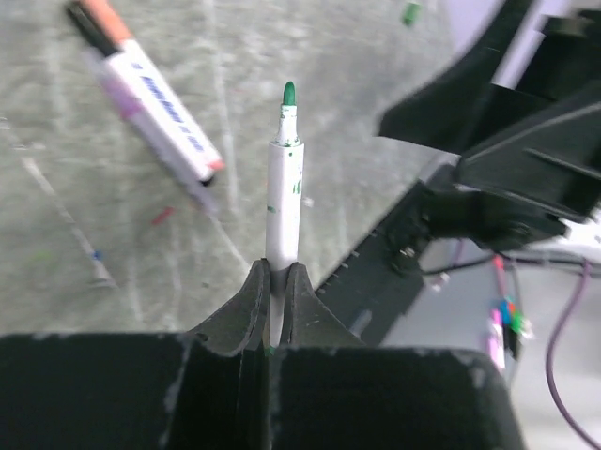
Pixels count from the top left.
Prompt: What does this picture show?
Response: A dark gripper holds a white marker with a green tip above a stained grey surface where other markers lie, with black robotic equipment and a cable on the right.

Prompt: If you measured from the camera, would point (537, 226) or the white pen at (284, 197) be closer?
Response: the white pen at (284, 197)

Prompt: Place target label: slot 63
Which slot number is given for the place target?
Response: Slot 63

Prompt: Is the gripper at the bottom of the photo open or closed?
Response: It is closed around a white marker.

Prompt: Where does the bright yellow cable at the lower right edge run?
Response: The cable curving along the lower right edge is purple, not yellow.

